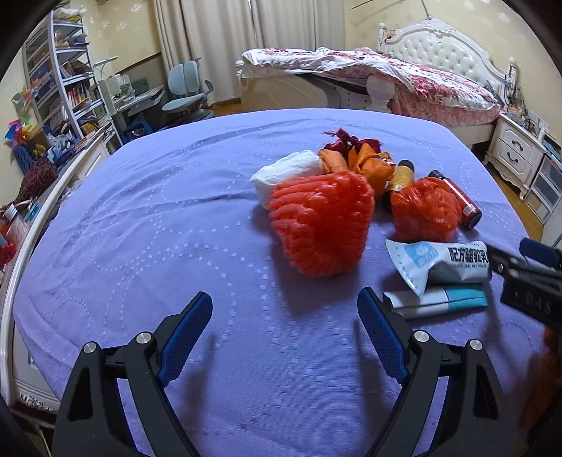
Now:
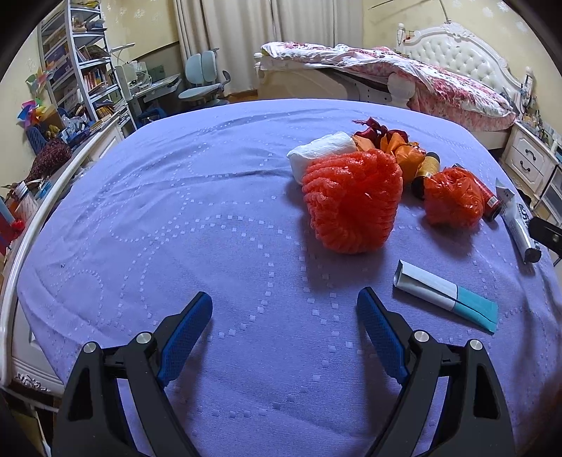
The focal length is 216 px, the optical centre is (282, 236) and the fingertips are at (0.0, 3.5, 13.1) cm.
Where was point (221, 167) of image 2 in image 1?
[191, 192]
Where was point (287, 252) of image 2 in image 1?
[249, 281]
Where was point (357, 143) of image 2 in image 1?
[324, 159]
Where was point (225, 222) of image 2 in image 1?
[192, 251]
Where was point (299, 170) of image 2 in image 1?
[263, 195]
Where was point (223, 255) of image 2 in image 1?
[190, 285]
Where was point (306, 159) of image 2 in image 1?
[269, 185]
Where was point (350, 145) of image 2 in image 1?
[316, 165]
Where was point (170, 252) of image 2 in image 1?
[144, 282]
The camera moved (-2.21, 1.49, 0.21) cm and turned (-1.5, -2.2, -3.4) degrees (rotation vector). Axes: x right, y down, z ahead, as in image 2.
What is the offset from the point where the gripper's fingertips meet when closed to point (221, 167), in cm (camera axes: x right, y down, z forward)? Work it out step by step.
Same point in image 1: (191, 192)
Lens distortion: too large to triangulate
Depth ≈ 21.6 cm
Right of the camera ≈ -6.5 cm
Down from the camera ≈ -7.3 cm
From the fingertips = (right, down, depth) - fingertips = (-6.5, -7.3, 21.6) - (0.0, 3.5, 13.1) = (-6.5, -10.8, 8.5) cm
Would closing now pinch that exact spot? no
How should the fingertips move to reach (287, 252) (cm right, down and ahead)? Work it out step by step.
Same point in image 1: (249, 281)
Lens distortion: small
Corrected for the turn = (249, 281) rotated by (1.5, 2.2, 3.4) degrees = (255, 273)
Parallax in x = 255 - 287 = -32 px
Pixels from centre = 255 - 282 = -27 px
Depth = (focal length * move right - pixels from centre * move ahead) / parallax = (216 * (-2.21) - (-27) * 0.21) / (-32) = (-477.36 - (-5.67)) / (-32) = -471.69 / (-32) = 14.7 cm
Right of the camera = (x - centre x) * depth / focal length = (287 - 282) * 14.7 / 216 = 0.3 cm
Down from the camera = (y - centre y) * depth / focal length = (252 - 236) * 14.7 / 216 = 1.1 cm
From the fingertips = (right, down, depth) - fingertips = (0.3, 1.1, 14.7) - (0.0, 3.5, 13.1) = (0.3, -2.4, 1.6) cm
Would closing now pinch that exact spot? no
